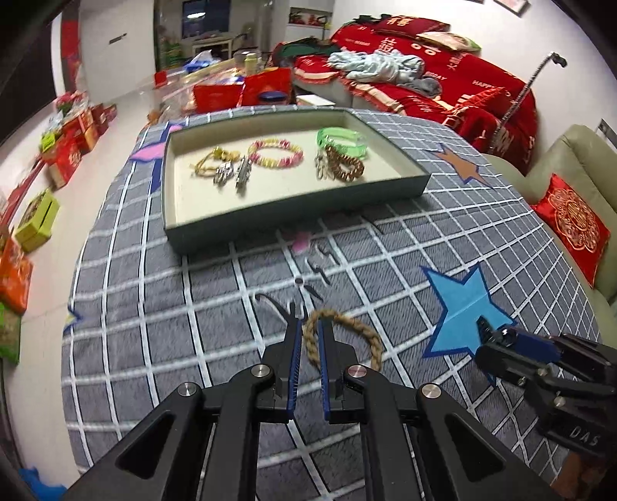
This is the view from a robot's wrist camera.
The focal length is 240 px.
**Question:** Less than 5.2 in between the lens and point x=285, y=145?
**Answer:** No.

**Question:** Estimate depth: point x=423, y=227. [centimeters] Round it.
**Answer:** Maybe 24 cm.

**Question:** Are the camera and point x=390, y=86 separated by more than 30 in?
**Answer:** Yes.

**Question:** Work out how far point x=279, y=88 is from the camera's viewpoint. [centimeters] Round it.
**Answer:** It's about 68 cm away.

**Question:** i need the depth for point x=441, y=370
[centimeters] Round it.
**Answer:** Roughly 15 cm.

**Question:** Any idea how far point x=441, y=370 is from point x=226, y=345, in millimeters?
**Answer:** I get 163 mm.

